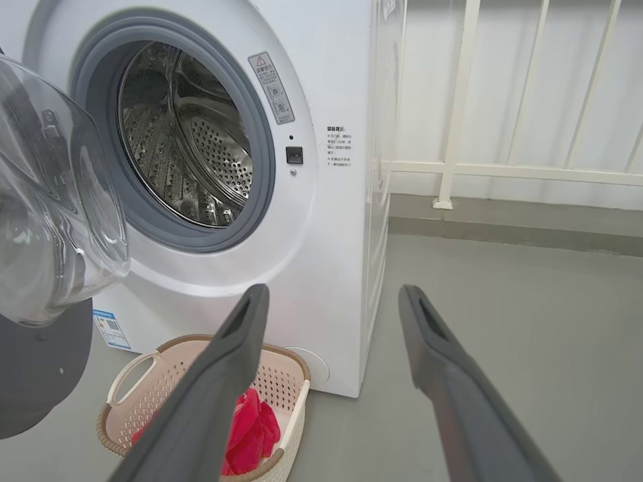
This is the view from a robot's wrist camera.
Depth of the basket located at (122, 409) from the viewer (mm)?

483

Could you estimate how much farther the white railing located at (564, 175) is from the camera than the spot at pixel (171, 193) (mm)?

419

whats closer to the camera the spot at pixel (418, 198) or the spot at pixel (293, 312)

spot at pixel (293, 312)

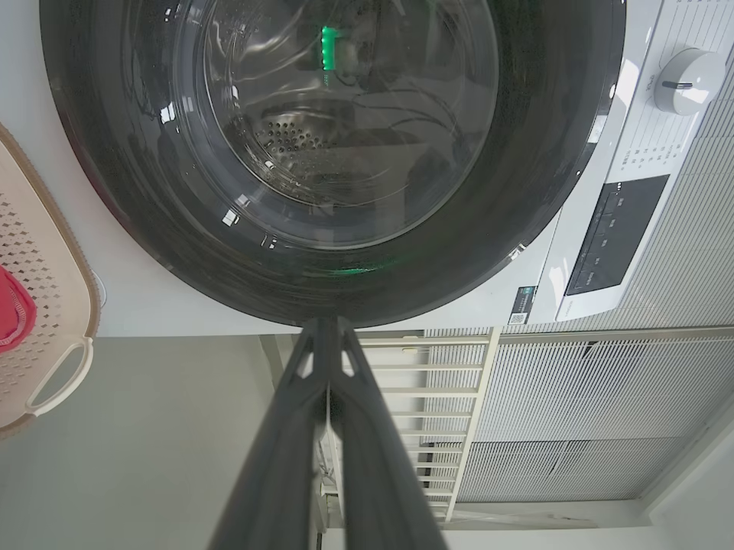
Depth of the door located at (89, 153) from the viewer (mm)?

312

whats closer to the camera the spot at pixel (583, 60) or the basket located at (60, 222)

spot at pixel (583, 60)

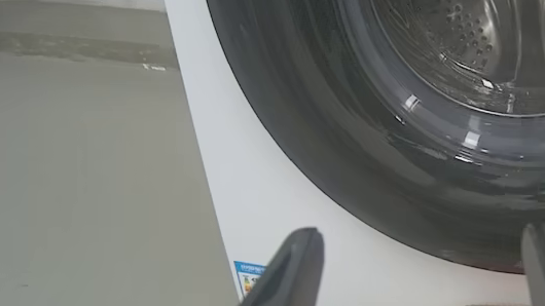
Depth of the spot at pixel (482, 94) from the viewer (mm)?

418

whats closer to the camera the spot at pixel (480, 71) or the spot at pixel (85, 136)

spot at pixel (480, 71)

